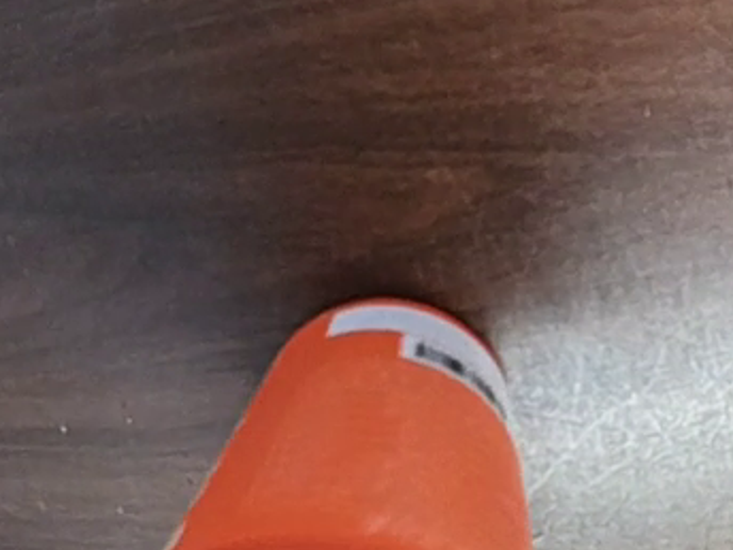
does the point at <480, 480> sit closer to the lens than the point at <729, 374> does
Yes
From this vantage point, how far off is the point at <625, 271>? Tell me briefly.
14.2 cm or so.
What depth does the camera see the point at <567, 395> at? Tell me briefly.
Estimated at 15.1 cm.
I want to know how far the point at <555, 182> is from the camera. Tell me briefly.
13.9 cm or so.
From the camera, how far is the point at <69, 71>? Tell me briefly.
The point at <69, 71> sits about 14.4 cm away.
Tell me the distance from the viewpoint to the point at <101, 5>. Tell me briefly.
I'd say 13.9 cm.
